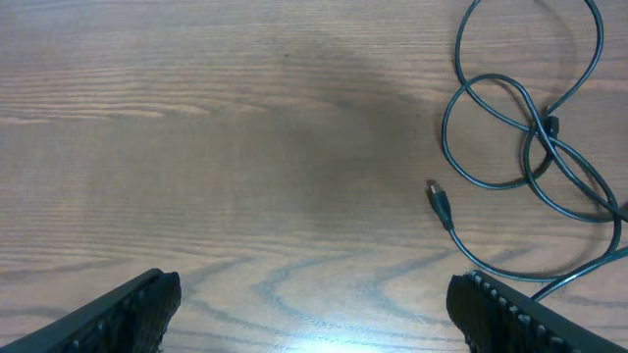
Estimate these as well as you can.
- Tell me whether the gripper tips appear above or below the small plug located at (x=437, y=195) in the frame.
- In the frame, the gripper tips are below the small plug located at (x=437, y=195).
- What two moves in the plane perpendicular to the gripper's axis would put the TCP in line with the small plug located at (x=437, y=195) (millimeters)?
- The in-plane displacement from the gripper axis to the small plug located at (x=437, y=195) amounts to 134 mm to the right and 102 mm down.
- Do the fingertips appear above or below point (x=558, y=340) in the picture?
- In the picture, the fingertips are above point (x=558, y=340).
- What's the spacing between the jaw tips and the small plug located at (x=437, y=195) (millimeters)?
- The straight-line distance between the gripper tips and the small plug located at (x=437, y=195) is 290 mm.
